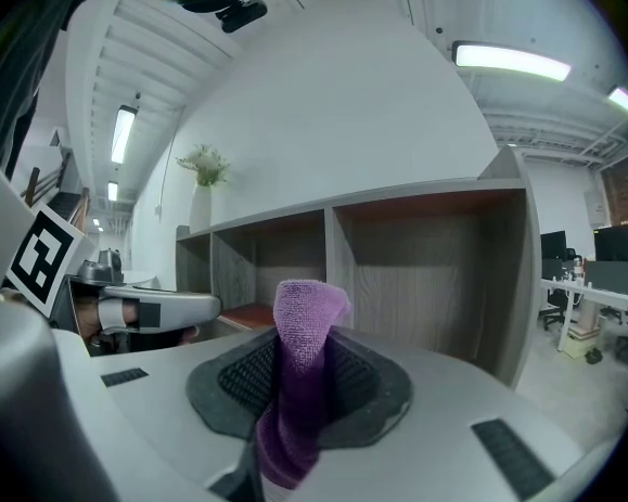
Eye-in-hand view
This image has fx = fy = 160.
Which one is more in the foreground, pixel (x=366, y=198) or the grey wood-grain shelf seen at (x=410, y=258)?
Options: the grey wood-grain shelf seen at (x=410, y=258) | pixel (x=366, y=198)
pixel (x=366, y=198)
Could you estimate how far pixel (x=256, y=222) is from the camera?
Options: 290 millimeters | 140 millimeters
290 millimeters
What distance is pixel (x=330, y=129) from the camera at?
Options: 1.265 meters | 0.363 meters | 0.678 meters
0.363 meters
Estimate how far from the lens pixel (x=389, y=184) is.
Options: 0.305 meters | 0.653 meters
0.305 meters
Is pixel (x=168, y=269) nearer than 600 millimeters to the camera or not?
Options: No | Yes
No
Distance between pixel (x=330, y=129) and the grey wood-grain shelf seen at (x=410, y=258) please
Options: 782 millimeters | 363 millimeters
363 millimeters
